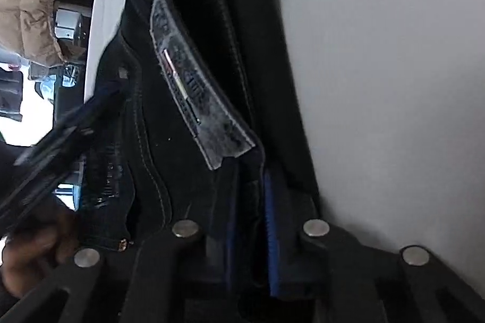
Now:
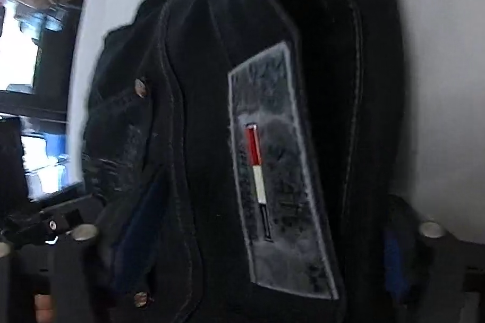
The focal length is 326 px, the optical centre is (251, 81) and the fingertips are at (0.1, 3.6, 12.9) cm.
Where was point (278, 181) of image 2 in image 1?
[185, 76]
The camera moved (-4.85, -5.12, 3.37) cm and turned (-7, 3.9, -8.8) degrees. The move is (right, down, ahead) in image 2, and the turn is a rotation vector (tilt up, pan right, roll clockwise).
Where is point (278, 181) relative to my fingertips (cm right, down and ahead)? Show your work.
In image 1: (185, 76)
Lens distortion: small
Corrected for the turn = (185, 76) rotated by (7, -3.9, 8.8) degrees = (165, 24)
Shift in y = 24 - 181 = -157 px
Pixels from centre = 24 - 81 = -57 px
Depth = (focal length * move down - pixels from centre * move ahead) / shift = (326 * (-5.12) - (-57) * 3.37) / (-157) = (-1669.12 - (-192.09)) / (-157) = -1477.03 / (-157) = 9.4 cm
Right of the camera = (x - centre x) * depth / focal length = (278 - 251) * 9.4 / 326 = 0.8 cm
Down from the camera = (y - centre y) * depth / focal length = (181 - 81) * 9.4 / 326 = 2.9 cm
From the fingertips = (right, down, depth) - fingertips = (0.8, 2.9, 9.4) - (0.1, 3.6, 12.9) = (0.7, -0.7, -3.5) cm
Would the fingertips close on that exact spot? maybe
